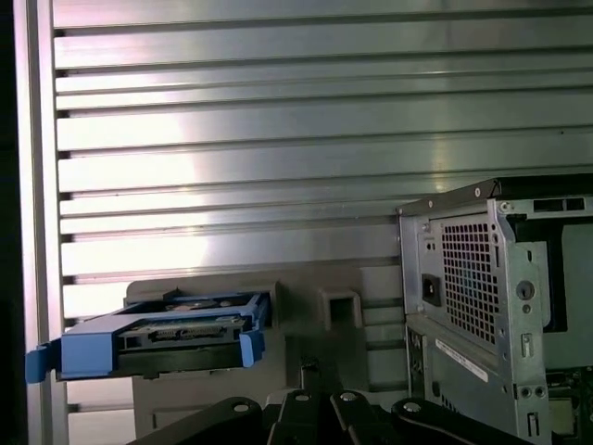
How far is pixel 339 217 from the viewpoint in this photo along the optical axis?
351 mm

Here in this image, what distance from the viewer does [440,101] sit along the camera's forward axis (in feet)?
1.173

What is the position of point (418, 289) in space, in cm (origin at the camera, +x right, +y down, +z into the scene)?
(11.1, 5.7, 33.4)

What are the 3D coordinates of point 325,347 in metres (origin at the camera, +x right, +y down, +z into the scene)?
(0.027, 0.112, 0.342)

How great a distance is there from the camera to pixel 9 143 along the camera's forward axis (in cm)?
36.0

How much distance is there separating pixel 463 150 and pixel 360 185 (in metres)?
0.108

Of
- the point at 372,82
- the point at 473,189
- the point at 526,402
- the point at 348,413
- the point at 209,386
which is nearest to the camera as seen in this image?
the point at 348,413

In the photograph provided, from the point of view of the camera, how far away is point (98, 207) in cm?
34.7

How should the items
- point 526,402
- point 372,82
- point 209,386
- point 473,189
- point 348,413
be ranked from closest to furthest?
point 348,413
point 526,402
point 473,189
point 209,386
point 372,82

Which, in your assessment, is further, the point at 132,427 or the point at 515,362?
the point at 132,427

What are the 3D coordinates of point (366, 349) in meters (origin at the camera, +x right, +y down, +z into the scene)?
(0.065, 0.116, 0.344)

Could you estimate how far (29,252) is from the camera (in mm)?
343

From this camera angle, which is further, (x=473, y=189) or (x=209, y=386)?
(x=209, y=386)

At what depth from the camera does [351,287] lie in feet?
1.131

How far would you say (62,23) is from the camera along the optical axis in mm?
352

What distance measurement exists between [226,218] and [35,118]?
20.8 centimetres

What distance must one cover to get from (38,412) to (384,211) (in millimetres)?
375

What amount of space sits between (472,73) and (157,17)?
314 mm

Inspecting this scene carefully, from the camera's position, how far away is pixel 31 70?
1.150ft

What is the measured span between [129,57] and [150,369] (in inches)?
11.86

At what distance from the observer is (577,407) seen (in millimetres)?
326

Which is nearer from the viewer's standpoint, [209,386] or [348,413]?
[348,413]

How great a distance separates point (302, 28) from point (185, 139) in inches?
6.20
